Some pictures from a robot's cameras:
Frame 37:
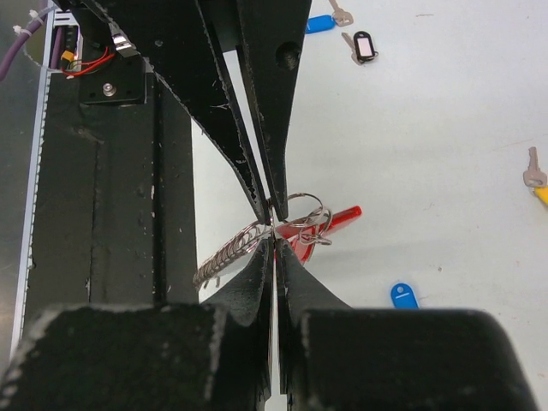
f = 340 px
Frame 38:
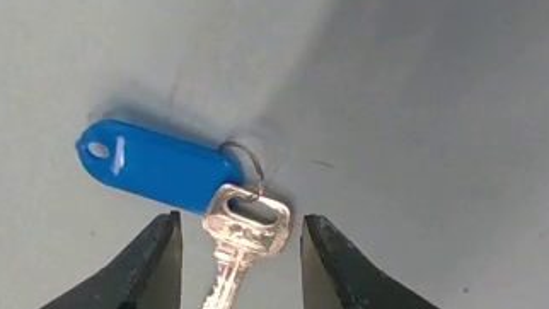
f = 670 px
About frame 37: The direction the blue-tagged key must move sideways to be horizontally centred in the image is left.
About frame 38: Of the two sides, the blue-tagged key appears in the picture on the left.
